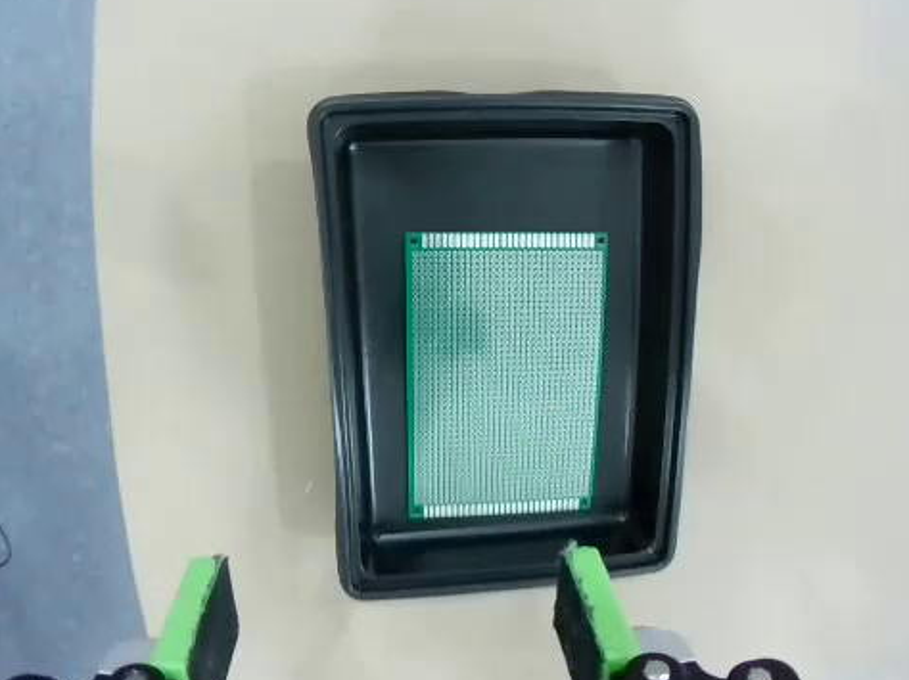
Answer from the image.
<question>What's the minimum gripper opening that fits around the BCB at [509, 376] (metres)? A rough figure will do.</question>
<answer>0.08m</answer>
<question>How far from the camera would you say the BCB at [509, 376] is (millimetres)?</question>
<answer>275mm</answer>
